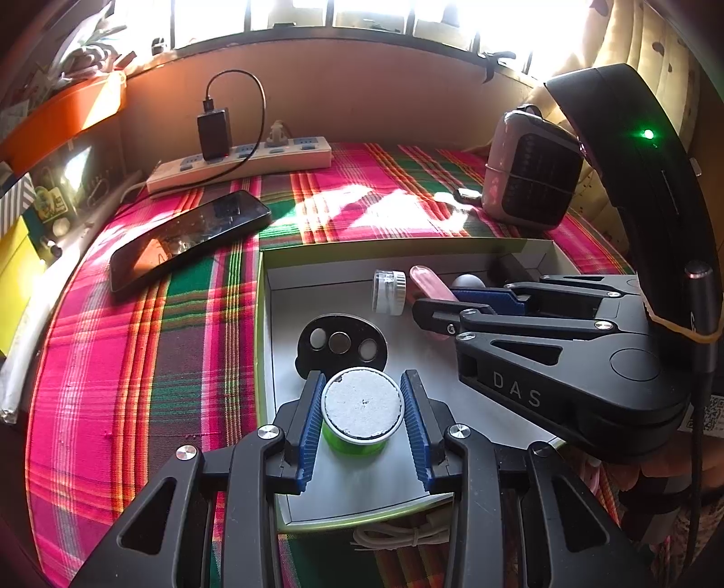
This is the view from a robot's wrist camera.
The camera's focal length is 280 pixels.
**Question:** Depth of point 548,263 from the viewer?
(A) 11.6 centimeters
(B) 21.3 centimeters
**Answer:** (B)

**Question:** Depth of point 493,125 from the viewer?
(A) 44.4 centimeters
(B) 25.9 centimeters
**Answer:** (A)

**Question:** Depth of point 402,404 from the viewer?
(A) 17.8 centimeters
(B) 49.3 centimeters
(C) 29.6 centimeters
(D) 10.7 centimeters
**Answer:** (D)

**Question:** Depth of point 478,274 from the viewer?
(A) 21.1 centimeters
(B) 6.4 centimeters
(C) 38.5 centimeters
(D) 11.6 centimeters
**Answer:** (A)

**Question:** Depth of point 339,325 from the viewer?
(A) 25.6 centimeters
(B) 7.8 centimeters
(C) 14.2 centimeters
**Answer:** (C)

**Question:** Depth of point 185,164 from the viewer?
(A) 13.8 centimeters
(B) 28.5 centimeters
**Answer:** (B)

